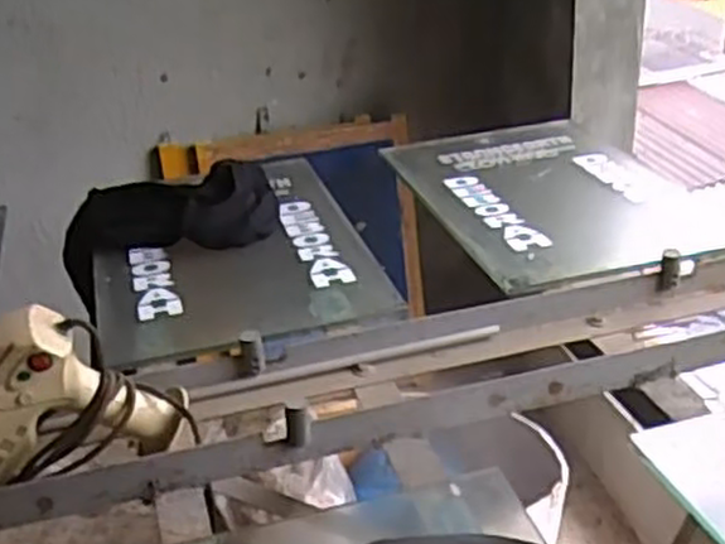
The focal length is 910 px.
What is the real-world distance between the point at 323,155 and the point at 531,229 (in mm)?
1244

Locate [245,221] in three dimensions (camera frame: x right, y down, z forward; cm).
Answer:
(-19.5, -8.4, 151.1)

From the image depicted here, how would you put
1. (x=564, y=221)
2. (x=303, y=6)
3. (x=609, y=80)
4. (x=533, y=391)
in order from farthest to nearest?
(x=303, y=6) > (x=609, y=80) > (x=564, y=221) > (x=533, y=391)

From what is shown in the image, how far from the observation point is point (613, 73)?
2.15 m

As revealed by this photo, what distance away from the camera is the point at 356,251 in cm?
145.5

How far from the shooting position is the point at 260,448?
98.1cm

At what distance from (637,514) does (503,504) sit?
4.427 ft

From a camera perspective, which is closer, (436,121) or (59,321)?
(59,321)

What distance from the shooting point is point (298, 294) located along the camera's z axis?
4.410 feet

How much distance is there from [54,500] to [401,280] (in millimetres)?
1887

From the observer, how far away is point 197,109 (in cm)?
258.5

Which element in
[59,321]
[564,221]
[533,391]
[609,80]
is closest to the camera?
[59,321]

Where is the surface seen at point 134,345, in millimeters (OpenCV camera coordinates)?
(-316, 101, 1255)

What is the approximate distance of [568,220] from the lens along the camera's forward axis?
149.5cm

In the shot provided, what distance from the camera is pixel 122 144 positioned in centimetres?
258.7

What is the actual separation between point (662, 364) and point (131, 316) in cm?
73.6

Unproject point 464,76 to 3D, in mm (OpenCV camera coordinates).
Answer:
(282, -541, 2530)

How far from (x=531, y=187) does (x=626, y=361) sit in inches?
24.72

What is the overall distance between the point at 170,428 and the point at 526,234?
701 mm

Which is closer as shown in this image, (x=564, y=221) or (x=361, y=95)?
(x=564, y=221)

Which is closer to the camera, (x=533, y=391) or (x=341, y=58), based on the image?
(x=533, y=391)

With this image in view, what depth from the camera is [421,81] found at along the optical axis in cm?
258.8

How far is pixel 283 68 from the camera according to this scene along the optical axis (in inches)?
102.31
